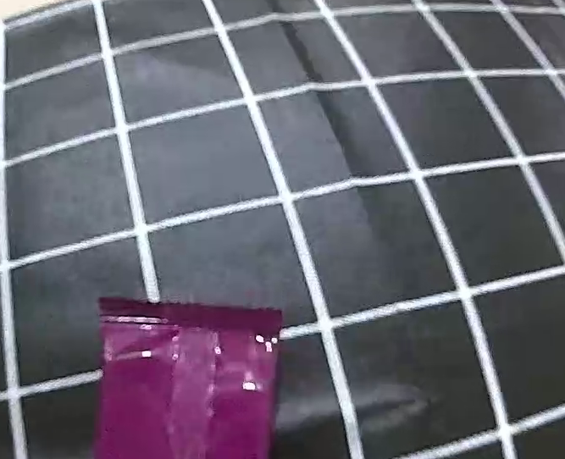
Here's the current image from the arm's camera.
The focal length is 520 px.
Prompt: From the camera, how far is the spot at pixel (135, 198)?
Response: 0.180 metres.

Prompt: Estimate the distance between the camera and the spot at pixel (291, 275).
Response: 0.169 metres.

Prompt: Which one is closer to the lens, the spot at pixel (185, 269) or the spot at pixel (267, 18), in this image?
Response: The spot at pixel (185, 269).

